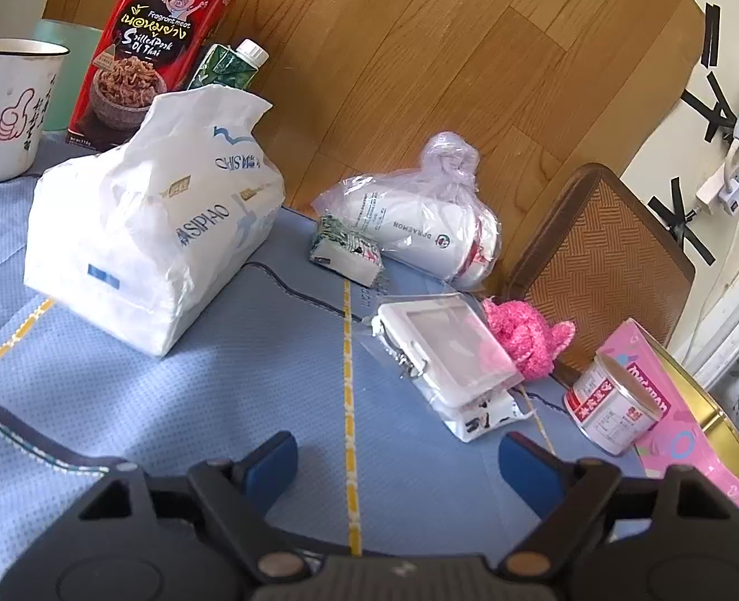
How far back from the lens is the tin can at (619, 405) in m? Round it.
0.29
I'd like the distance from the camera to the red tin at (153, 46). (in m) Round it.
0.25
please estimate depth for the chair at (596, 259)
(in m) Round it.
0.49
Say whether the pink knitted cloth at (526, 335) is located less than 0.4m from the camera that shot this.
yes
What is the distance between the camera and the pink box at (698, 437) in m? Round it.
0.27
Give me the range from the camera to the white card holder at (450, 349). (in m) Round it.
0.23
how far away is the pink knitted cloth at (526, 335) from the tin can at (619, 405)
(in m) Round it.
0.10
